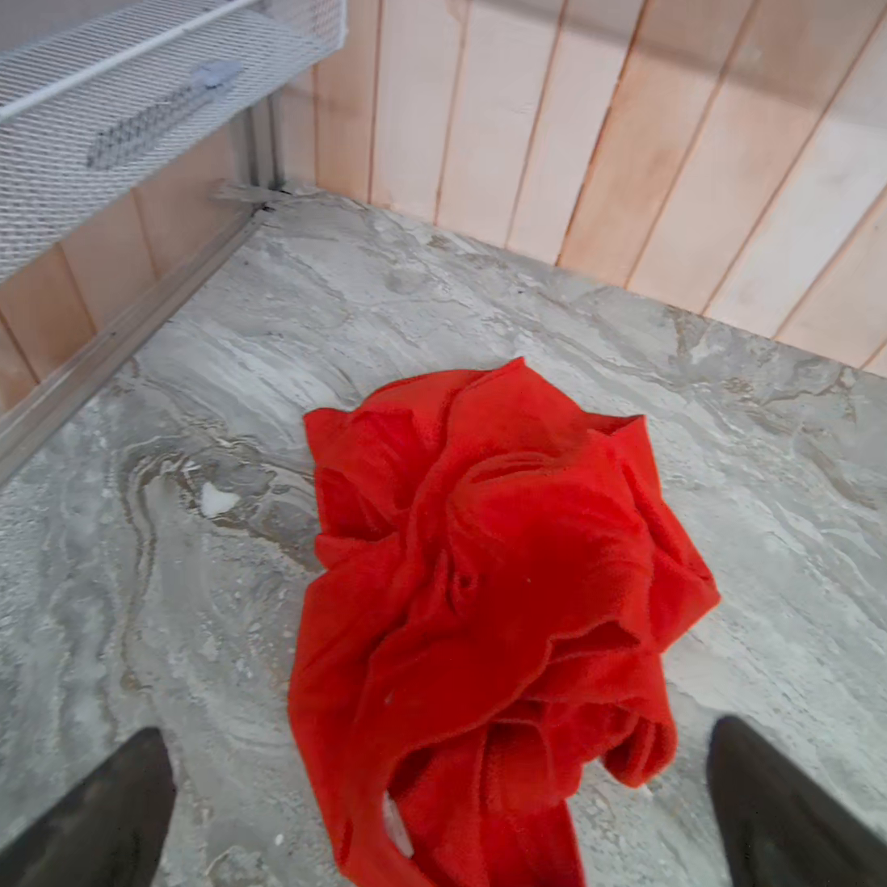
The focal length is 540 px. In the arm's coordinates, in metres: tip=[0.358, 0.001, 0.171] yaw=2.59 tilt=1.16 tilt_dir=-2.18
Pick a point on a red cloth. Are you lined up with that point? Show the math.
Red cloth: at (510, 590)
Going straight down, the gripper lands at: (388, 838)
Gap right in the picture: about 0.043 m
Gap up in the picture: about 0.075 m
Picture right, in the arm's axes = (cos(yaw), sin(yaw)) = (cos(2.59), sin(2.59)) = (-0.852, 0.524)
Picture up, in the arm's axes = (-sin(yaw), cos(yaw)) = (-0.524, -0.852)
Move = gap right * picture right + gap up * picture up = 0.043 * (-0.852, 0.524) + 0.075 * (-0.524, -0.852) = (-0.076, -0.041) m
New position = tip + move = (0.358, 0.001) + (-0.076, -0.041) = (0.282, -0.040) m
Length of the move = sqrt((-0.076)^2 + (-0.041)^2) = 0.086 m
Lined up (within 0.02 m)? 0.086 >= 0.02, so no
